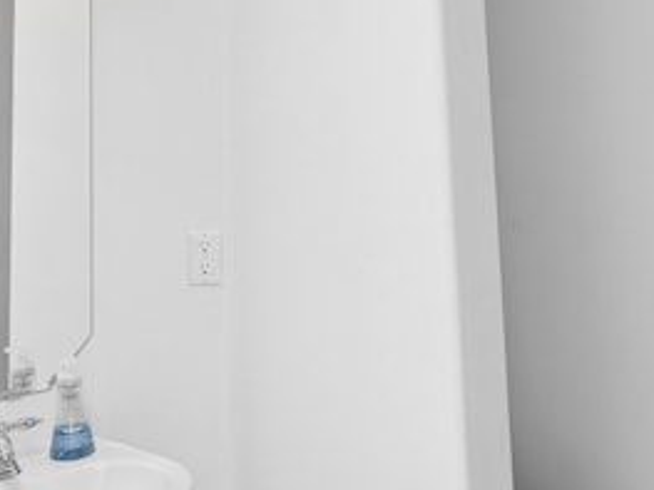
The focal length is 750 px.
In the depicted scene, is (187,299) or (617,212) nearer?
(187,299)

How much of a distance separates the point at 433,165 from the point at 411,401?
388 millimetres

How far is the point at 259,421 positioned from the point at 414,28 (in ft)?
2.64

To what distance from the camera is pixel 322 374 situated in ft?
4.49

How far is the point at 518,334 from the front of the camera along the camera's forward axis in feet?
7.65

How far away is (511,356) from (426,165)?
133 centimetres

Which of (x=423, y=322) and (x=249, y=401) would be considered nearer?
(x=423, y=322)

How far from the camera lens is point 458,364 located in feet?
3.81

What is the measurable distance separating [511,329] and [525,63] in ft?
2.72

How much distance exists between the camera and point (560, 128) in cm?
221

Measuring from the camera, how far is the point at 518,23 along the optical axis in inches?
90.3

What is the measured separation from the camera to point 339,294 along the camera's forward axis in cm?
133

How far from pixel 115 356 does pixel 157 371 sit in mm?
95

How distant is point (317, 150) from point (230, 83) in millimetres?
301

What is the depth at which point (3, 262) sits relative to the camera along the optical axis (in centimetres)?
126

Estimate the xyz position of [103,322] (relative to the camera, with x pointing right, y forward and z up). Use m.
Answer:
(-0.40, 1.36, -0.14)

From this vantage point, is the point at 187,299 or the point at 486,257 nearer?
the point at 486,257

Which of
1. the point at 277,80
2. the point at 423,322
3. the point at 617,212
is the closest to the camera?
the point at 423,322

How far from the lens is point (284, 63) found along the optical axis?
1.42 meters

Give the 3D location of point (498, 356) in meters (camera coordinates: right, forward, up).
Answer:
(0.29, 1.25, -0.19)

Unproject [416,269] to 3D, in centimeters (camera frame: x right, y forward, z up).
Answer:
(15, 121, -4)

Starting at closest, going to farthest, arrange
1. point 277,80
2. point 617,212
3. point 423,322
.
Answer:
1. point 423,322
2. point 277,80
3. point 617,212

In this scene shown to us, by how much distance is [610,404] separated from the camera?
2153 mm
